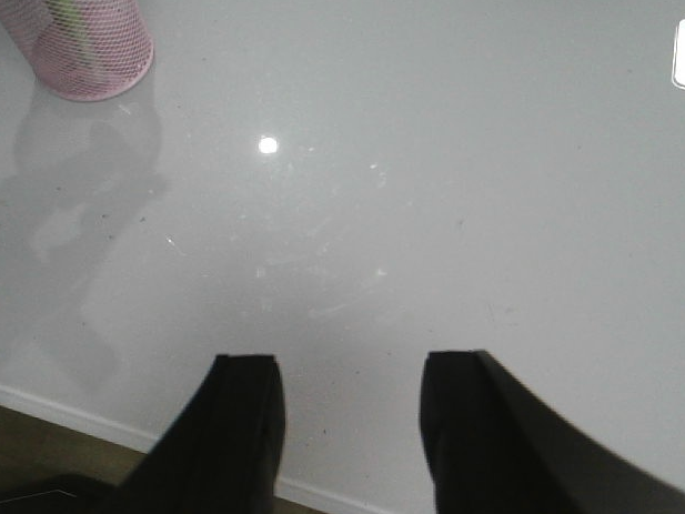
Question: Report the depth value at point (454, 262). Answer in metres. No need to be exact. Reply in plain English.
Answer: The range from the camera to point (454, 262) is 0.34m.

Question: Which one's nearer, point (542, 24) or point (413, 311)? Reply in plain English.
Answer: Comparing point (542, 24) with point (413, 311), the nearer to the camera is point (413, 311).

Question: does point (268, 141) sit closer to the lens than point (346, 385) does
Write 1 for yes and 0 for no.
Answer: 0

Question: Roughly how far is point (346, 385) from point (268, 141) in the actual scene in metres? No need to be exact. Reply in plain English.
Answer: Measured in 3D, the distance from point (346, 385) to point (268, 141) is 0.17m.

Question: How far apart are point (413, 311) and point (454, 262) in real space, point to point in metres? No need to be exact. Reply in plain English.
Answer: Point (413, 311) and point (454, 262) are 0.04m apart.

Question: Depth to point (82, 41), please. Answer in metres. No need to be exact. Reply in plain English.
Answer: Point (82, 41) is at a depth of 0.32m.

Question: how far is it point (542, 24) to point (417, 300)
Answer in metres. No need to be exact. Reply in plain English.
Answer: A straight line from point (542, 24) to point (417, 300) would be 0.24m long.

